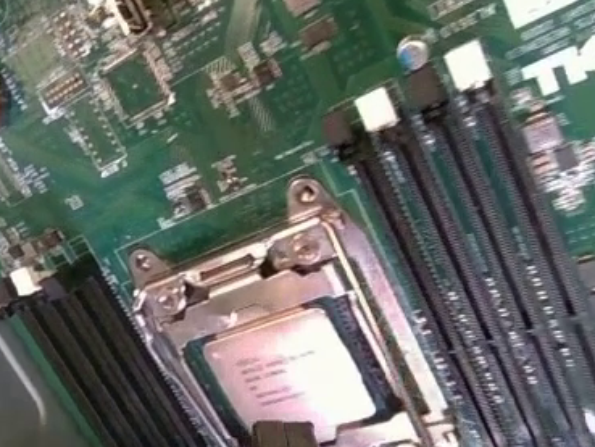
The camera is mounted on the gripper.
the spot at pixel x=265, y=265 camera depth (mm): 175
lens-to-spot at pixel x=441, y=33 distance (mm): 149
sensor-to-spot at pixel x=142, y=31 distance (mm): 150
